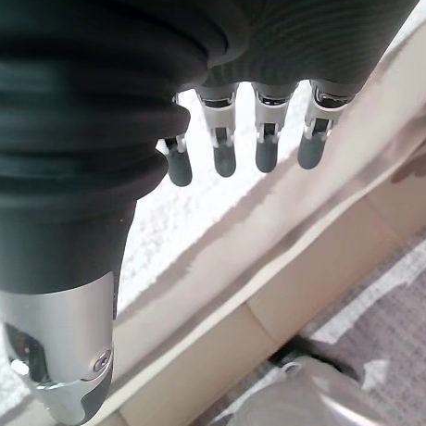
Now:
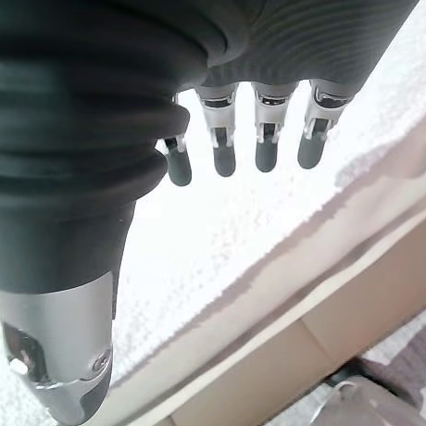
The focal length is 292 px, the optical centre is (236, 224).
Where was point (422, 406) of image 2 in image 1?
[365, 379]
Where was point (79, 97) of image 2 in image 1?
on the gripper
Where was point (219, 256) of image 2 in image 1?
[149, 243]
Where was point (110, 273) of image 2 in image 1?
on the gripper
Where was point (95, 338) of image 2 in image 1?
on the gripper
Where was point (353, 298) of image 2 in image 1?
[291, 280]
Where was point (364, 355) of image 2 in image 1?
[312, 336]
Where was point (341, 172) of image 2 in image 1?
hidden
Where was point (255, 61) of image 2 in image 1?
on the gripper
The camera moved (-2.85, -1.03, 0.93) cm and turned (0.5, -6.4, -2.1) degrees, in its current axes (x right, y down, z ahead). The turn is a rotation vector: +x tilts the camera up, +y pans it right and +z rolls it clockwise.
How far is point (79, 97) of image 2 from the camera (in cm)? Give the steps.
Same point in image 1: it moves with the camera, so can't triangulate
Estimated depth ≈ 4.5 cm
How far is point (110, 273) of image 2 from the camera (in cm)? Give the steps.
Same point in image 1: it moves with the camera, so can't triangulate
Estimated depth ≈ 6.5 cm
